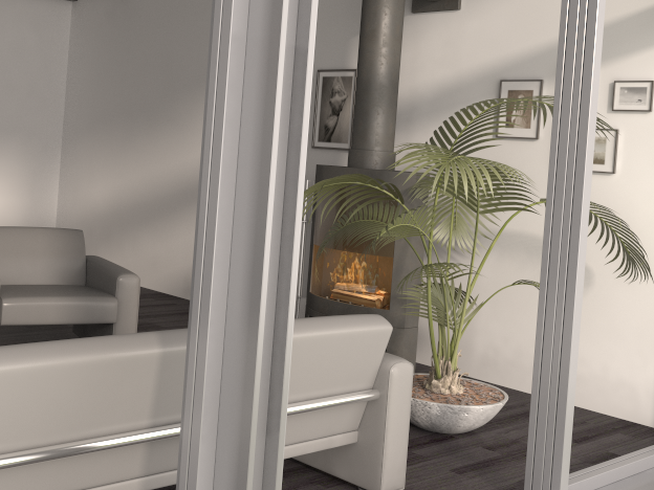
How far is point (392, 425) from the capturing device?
360 centimetres

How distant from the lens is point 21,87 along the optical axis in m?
8.92

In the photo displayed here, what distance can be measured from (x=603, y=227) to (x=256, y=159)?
313 centimetres

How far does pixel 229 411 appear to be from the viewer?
7.91ft

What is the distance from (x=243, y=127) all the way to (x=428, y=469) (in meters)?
2.21

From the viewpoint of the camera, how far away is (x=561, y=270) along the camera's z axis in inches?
140

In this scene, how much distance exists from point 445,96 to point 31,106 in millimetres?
4833

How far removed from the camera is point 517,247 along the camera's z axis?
563 cm

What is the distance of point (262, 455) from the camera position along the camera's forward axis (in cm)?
246

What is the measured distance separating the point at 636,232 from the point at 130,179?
4.85 metres

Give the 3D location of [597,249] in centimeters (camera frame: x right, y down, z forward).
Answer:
(150, 2, 527)

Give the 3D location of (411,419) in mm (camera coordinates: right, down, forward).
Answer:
(401, 832, 4588)

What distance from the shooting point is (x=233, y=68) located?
2.33 m

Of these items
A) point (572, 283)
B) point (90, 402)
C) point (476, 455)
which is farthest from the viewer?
point (476, 455)

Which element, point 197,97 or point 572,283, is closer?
point 572,283

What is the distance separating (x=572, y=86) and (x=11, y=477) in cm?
237

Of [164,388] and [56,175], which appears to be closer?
[164,388]

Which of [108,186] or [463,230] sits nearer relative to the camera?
[463,230]

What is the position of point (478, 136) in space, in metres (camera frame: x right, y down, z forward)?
(0.70, -0.51, 4.33)

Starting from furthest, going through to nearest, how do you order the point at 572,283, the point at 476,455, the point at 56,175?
the point at 56,175 > the point at 476,455 > the point at 572,283

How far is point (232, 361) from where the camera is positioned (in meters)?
2.40

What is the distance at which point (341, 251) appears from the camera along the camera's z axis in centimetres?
607

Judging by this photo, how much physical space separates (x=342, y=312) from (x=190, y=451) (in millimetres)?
3227
